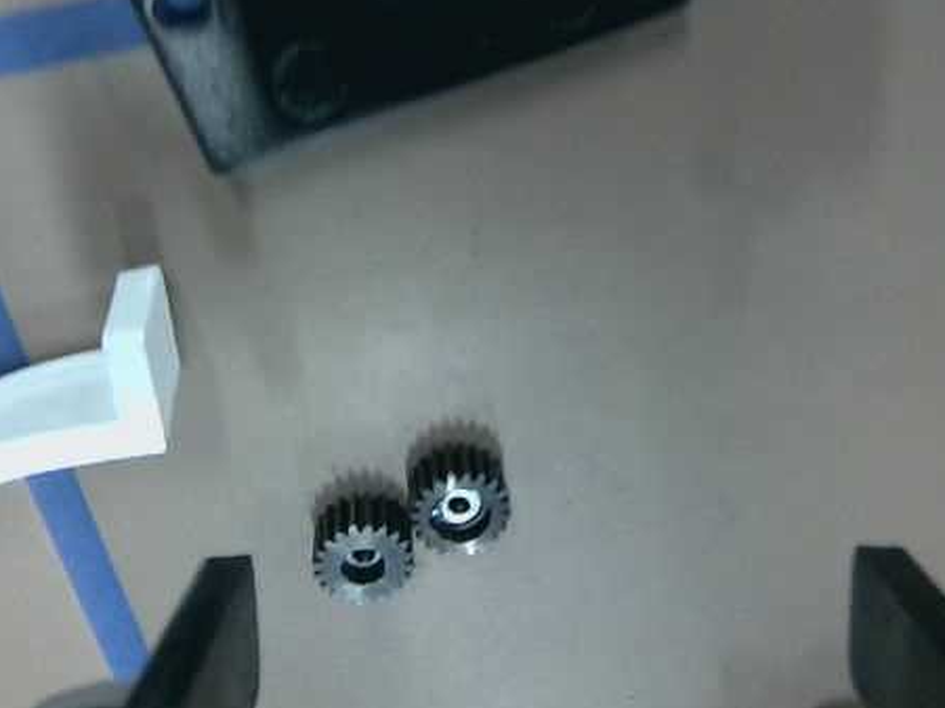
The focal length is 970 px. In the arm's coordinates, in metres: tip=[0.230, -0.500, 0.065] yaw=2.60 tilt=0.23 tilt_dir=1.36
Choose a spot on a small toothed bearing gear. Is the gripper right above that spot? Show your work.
Small toothed bearing gear: pixel (458, 492)
Spot straight below the gripper: (513, 419)
Offset right in the image ≈ -0.012 m
Offset up in the image ≈ -0.013 m
Image right, in the arm's axes = (cos(yaw), sin(yaw)) = (cos(2.60), sin(2.60)) = (-0.857, 0.516)
Image up, in the arm's axes = (-sin(yaw), cos(yaw)) = (-0.516, -0.857)
Move = offset right × image right + offset up × image up = -0.012 × (-0.857, 0.516) + (-0.013) × (-0.516, -0.857) = (0.017, 0.005) m
New position = tip + move = (0.230, -0.500) + (0.017, 0.005) = (0.247, -0.495) m
Distance to move = √(0.017² + 0.005²) = 0.018 m
Lined up (within 0.02 m)? 0.018 < 0.02, so yes
